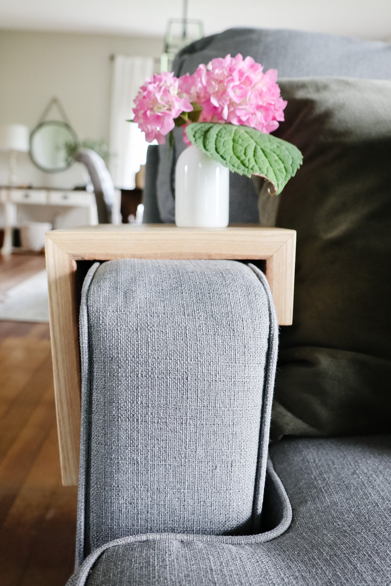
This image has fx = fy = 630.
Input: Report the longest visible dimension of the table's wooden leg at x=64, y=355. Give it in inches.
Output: Approximately 8in.
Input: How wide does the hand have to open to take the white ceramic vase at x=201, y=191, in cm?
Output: Approximately 6cm.
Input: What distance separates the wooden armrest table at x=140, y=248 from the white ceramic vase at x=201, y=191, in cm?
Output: Approximately 15cm.
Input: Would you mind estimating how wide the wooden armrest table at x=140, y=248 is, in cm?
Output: Approximately 23cm.
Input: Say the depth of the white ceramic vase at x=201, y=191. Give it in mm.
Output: Approximately 674mm.
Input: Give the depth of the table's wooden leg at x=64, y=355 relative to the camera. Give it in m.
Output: Approximately 0.54m.
